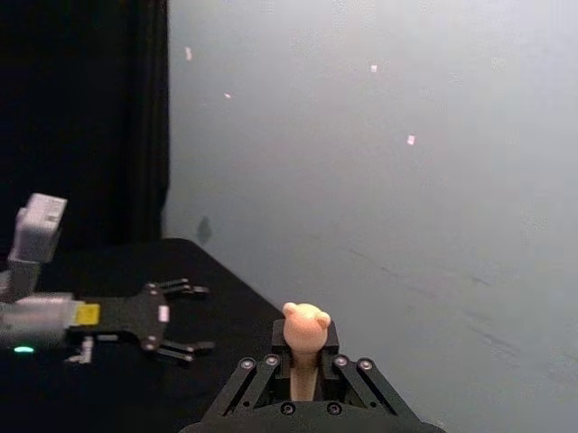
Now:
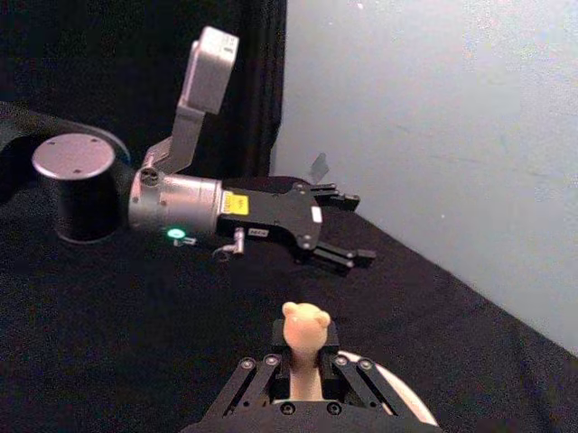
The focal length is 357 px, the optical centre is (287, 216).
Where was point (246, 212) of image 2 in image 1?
[95, 321]
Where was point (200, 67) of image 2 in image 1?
[26, 236]
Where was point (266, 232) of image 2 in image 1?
[116, 336]
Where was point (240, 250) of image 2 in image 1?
[87, 359]
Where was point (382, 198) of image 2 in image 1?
[255, 264]
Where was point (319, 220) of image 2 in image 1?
[165, 319]
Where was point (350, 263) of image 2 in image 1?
[190, 357]
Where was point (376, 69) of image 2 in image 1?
[243, 152]
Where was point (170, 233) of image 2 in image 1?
[17, 349]
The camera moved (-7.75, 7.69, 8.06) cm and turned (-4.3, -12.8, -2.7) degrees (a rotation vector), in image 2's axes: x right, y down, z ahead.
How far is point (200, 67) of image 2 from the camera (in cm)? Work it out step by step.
Match in image 1: (26, 236)
Lens distortion: small
Without the rotation = (26, 236) rotated by (4.3, 12.8, 2.7) degrees = (133, 199)
Disparity in y = 199 − 67 = 132 px
Pixels from centre = 199 − 216 = -17 px
Depth = (focal length × move down − pixels from centre × move ahead) ÷ disparity = (357 × 7.69 − (-17) × 8.06) ÷ 132 = (2745.33 − (-137.02)) ÷ 132 = 2882.35 ÷ 132 = 21.8 cm
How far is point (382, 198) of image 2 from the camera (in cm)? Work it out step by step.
Match in image 1: (255, 264)
Lens distortion: small
Without the rotation = (255, 264) rotated by (4.3, 12.8, 2.7) degrees = (333, 237)
Disparity in x = 333 − 382 = -49 px
Pixels from centre = 333 − 287 = 46 px
Depth = (focal length × move right − pixels from centre × move ahead) ÷ disparity = (357 × (-7.75) − 46 × 8.06) ÷ (-49) = (-2766.75 − 370.76) ÷ (-49) = -3137.51 ÷ (-49) = 64.0 cm
